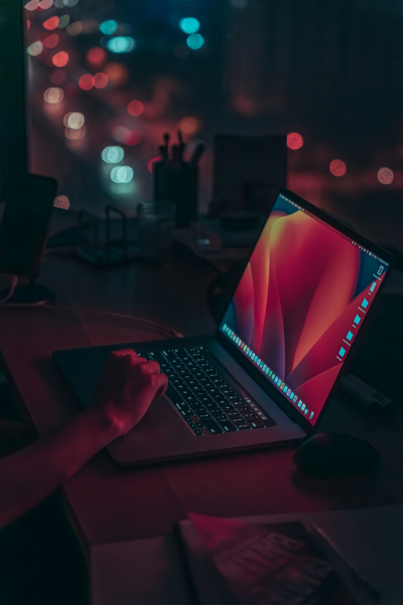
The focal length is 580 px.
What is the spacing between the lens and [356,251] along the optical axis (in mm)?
793

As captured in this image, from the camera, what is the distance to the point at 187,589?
54 cm

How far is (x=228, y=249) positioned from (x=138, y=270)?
0.25 meters

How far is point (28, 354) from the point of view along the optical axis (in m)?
1.02

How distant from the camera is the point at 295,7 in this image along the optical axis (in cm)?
190

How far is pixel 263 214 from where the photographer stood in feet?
5.48

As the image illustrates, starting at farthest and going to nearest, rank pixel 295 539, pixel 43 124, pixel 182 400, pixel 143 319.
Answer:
pixel 43 124 > pixel 143 319 > pixel 182 400 > pixel 295 539

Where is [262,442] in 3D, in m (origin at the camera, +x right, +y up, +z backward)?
(0.08, -0.18, -0.76)

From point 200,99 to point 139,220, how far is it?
34.7 inches

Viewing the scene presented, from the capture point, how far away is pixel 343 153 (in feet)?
5.81

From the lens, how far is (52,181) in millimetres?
1263

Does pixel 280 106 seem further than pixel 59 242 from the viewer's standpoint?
Yes

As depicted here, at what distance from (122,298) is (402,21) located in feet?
3.24

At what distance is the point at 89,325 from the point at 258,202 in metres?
0.77

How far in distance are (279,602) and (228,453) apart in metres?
0.25

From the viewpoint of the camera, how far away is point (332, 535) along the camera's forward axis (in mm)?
610

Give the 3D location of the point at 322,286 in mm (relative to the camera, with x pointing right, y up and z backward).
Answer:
(174, 24, -837)

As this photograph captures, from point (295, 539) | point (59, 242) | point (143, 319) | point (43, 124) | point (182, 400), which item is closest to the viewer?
point (295, 539)

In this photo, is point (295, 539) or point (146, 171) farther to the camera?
point (146, 171)

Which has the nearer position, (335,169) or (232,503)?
(232,503)

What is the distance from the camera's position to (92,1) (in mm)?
2055

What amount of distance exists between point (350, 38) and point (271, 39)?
401mm

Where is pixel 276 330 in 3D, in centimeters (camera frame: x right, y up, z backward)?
(12, -4, -91)
